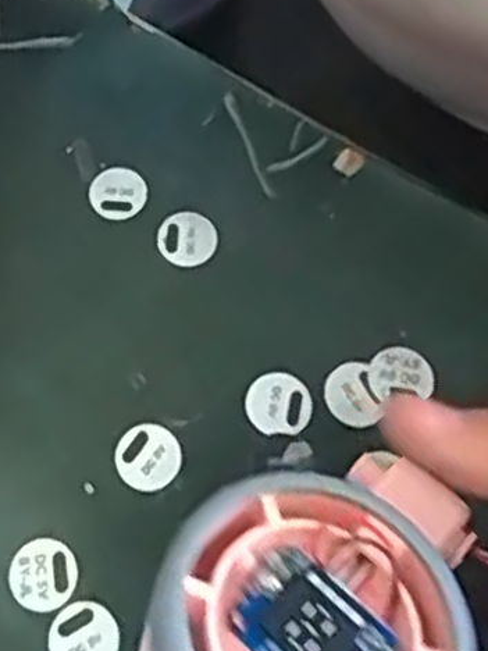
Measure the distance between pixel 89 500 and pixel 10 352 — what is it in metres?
0.04

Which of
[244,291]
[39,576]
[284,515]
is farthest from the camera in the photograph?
[244,291]

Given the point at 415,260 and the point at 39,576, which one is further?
the point at 415,260

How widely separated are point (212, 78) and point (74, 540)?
139 millimetres

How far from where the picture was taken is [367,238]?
269 mm

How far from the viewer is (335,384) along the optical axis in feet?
0.83

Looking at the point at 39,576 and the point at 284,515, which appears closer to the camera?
the point at 284,515

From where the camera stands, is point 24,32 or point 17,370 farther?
point 24,32

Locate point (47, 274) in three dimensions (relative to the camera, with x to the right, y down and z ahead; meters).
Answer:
(-0.055, -0.014, 0.261)

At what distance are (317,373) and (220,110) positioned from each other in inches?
3.32

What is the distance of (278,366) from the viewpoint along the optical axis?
25.5 centimetres

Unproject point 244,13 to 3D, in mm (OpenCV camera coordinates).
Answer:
(0, -124, 362)

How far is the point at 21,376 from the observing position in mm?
253

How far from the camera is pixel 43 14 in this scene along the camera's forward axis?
285mm

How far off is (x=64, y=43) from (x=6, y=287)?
0.08 meters

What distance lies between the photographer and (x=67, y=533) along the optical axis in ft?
0.79

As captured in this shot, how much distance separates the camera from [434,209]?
27.2cm

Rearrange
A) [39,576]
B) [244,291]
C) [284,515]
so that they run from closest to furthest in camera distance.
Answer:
[284,515] → [39,576] → [244,291]

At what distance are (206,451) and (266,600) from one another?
6.6 centimetres

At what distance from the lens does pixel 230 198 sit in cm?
27.0

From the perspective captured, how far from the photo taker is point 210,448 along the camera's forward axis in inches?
9.76

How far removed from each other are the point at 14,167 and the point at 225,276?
7.1cm

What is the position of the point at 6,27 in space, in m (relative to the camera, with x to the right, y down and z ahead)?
(-0.075, -0.094, 0.283)
